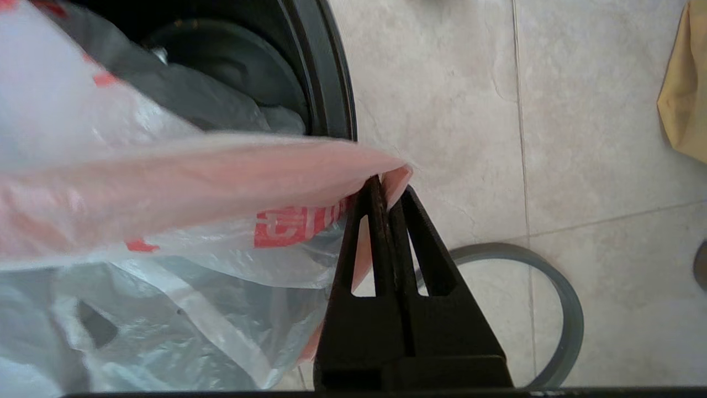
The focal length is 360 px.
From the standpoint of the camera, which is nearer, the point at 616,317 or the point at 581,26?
the point at 581,26

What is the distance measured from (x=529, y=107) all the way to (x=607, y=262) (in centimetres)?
22.5

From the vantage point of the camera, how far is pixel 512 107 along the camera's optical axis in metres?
0.377

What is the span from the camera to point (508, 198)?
15.94 inches

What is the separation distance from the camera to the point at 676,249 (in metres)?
0.437

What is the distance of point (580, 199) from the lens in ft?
1.348

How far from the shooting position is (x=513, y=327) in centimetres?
45.2

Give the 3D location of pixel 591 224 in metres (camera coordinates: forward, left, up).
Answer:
(0.420, -0.283, -0.030)

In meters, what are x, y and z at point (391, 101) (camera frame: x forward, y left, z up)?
(0.368, -0.039, 0.100)

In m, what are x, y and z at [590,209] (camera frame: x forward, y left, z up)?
(0.415, -0.278, -0.013)

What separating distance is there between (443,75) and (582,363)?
425 mm

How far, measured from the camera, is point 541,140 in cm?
38.9

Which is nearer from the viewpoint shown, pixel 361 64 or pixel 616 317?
pixel 361 64

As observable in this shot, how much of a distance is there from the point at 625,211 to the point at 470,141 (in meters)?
0.215

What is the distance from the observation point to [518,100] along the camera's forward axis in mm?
376

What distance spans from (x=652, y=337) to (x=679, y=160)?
24.0cm

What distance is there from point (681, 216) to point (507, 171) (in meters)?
0.232

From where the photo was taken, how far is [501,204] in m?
0.406

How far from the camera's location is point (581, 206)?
1.355 feet

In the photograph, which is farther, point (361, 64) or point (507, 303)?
point (507, 303)

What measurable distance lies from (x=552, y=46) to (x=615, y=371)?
439mm
